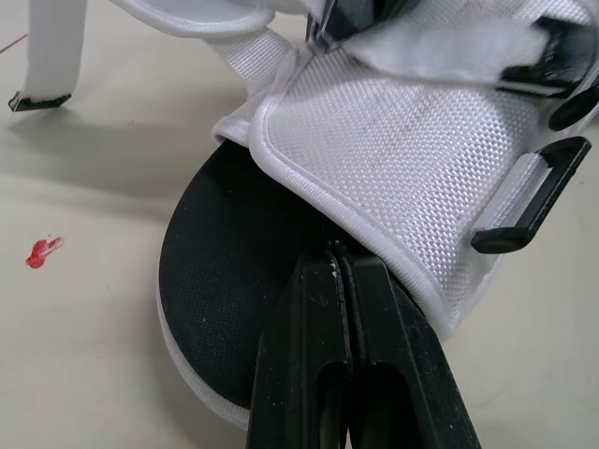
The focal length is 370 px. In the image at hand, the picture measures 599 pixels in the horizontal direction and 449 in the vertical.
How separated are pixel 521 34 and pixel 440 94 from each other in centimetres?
2.5

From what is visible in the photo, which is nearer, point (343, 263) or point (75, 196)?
point (343, 263)

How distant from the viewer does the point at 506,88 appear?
9.7 cm

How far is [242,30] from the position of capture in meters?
0.119

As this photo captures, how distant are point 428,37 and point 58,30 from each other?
150 mm

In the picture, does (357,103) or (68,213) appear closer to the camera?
(357,103)

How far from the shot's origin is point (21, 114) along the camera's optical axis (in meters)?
0.187

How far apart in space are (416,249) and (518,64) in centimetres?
5.8

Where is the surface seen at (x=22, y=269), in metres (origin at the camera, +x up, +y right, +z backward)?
(-0.016, -0.096, -0.126)

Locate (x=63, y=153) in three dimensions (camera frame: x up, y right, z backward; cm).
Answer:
(3.2, -10.8, -16.5)

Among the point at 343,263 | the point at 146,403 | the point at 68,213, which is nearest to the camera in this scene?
the point at 343,263

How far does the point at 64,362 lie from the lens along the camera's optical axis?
10.5 cm

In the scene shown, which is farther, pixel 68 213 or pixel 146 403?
pixel 68 213

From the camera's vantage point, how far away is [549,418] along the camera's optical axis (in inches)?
3.62

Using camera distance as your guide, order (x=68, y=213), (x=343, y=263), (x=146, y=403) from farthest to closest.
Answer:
(x=68, y=213) > (x=146, y=403) > (x=343, y=263)

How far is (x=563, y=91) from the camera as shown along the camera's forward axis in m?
0.093

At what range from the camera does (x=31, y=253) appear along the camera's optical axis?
13.1 centimetres

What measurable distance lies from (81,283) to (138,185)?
4.6 cm

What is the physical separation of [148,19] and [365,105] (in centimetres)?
7.6

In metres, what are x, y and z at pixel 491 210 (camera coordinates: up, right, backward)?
(0.004, 0.047, -0.089)

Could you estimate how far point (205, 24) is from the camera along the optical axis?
119 millimetres

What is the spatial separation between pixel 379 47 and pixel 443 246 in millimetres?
62

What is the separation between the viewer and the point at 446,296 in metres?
0.089
